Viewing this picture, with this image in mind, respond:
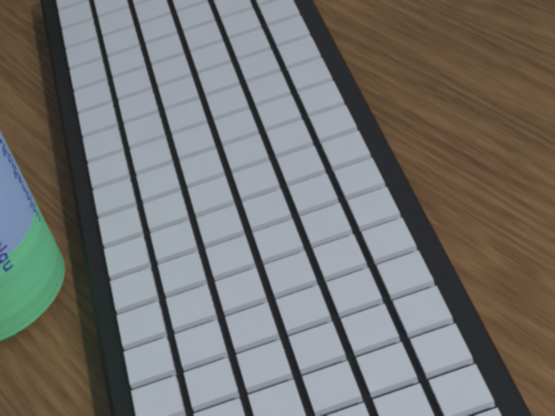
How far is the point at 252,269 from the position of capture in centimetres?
44.0

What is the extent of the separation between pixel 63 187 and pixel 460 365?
21.8 cm

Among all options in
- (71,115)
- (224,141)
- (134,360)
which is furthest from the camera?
(71,115)

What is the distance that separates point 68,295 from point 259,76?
131 millimetres

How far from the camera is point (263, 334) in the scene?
0.416 metres

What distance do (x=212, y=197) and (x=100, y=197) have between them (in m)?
0.050

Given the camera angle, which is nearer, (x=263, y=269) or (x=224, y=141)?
(x=263, y=269)

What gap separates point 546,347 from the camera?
1.328 ft

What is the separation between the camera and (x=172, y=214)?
474mm

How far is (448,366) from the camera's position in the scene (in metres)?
0.387

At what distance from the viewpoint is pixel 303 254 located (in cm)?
44.0

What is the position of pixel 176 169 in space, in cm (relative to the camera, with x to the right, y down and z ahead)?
(-4.2, -1.6, 49.9)

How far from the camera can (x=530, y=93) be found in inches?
19.88

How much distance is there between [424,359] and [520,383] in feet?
0.112

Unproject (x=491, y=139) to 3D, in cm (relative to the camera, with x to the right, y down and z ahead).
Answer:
(8.7, -2.8, 48.9)

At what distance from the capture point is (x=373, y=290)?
1.375 feet

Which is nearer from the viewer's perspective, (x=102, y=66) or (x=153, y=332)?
(x=153, y=332)

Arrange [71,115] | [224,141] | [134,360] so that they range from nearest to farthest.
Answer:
[134,360]
[224,141]
[71,115]

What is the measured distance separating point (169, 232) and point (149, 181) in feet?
0.115

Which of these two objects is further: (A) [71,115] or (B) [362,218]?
(A) [71,115]

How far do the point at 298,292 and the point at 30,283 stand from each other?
4.16 inches

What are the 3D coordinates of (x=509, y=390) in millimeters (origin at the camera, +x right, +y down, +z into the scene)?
(73, 58, 378)

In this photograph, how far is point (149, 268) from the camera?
454 millimetres
